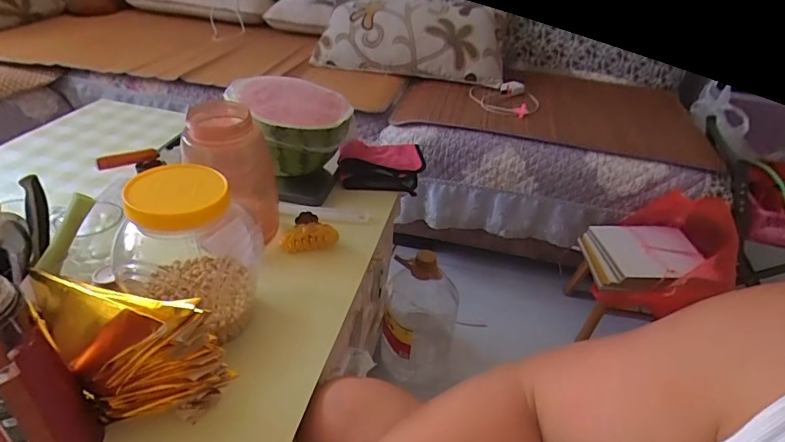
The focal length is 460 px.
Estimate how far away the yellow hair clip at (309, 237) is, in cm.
67.8
